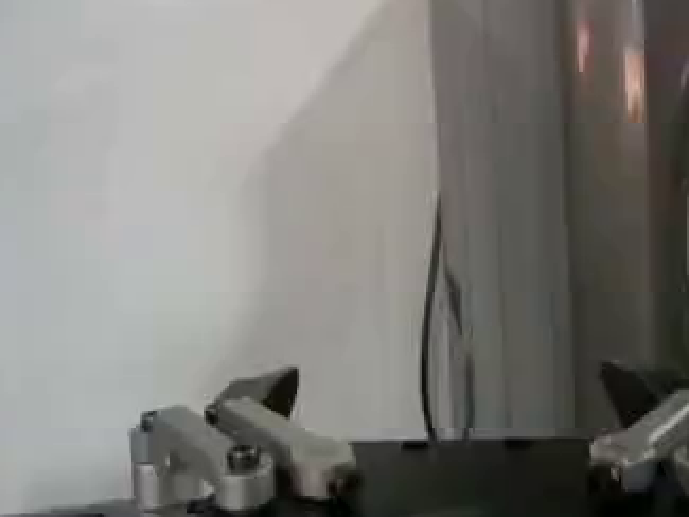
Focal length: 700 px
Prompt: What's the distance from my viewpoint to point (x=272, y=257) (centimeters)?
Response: Approx. 124.4 cm

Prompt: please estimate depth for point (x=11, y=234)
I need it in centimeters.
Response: Approx. 122.2 cm

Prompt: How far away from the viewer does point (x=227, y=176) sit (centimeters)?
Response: Approx. 122.7 cm

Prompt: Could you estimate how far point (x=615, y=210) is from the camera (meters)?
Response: Approx. 0.426 m

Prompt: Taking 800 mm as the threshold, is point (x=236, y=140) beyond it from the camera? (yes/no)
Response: Yes

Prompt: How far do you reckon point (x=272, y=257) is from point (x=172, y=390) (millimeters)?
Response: Approx. 285 mm

